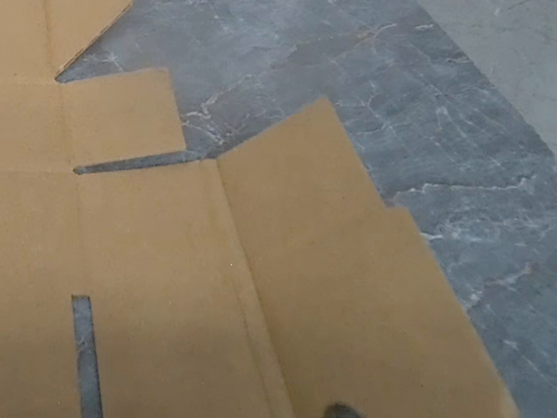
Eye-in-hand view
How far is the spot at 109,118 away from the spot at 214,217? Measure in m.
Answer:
Somewhere around 0.062 meters.
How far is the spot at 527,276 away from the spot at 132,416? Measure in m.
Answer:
Somewhere around 0.170 meters.
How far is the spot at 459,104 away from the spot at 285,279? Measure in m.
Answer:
Somewhere around 0.161 meters.
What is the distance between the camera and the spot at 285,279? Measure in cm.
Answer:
22.2 centimeters.
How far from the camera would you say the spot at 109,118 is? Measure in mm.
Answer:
Maybe 247 millimeters.
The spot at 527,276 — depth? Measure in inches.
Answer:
Roughly 11.2 inches.
